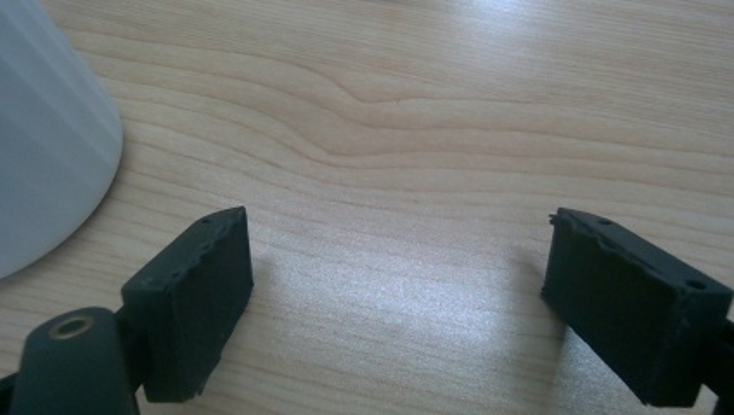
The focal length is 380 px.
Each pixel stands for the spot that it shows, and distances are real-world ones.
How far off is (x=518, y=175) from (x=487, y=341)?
5.4 centimetres

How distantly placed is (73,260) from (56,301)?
0.039 feet

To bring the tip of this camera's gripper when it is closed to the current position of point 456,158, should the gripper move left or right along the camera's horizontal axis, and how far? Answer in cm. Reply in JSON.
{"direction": "right", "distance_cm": 2.1}

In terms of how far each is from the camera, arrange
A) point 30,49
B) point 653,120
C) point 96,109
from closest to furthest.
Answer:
point 30,49 → point 96,109 → point 653,120

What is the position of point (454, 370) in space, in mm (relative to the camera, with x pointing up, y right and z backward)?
(-42, 22, -95)

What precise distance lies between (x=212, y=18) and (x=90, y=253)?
106 millimetres

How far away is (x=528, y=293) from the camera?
0.104 m

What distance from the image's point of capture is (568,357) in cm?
9.6

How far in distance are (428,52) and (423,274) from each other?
90mm

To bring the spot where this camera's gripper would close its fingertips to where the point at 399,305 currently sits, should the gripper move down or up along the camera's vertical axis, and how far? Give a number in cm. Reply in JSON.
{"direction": "down", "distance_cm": 2.0}

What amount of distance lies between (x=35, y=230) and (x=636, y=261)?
0.140 metres

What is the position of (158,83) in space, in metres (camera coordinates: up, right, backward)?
(0.046, -0.078, -0.140)

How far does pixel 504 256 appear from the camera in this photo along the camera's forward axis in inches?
4.27

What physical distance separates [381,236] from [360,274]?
13 mm

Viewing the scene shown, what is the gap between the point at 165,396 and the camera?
0.206 ft

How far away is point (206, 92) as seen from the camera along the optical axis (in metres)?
0.138

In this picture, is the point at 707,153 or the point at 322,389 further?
the point at 707,153

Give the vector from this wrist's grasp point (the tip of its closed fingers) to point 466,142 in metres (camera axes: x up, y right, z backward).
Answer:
(0.028, 0.025, -0.014)

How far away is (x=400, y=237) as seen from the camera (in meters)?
0.111

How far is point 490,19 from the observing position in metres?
0.156

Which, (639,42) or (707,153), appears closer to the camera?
(707,153)

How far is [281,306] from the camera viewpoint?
0.334 feet

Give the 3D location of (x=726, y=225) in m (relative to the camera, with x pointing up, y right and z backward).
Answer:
(-0.006, 0.108, -0.113)

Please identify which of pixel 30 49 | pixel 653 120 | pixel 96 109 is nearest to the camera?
pixel 30 49

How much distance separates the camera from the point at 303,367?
0.095 meters

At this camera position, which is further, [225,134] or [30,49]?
[225,134]

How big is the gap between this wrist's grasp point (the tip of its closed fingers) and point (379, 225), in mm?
5
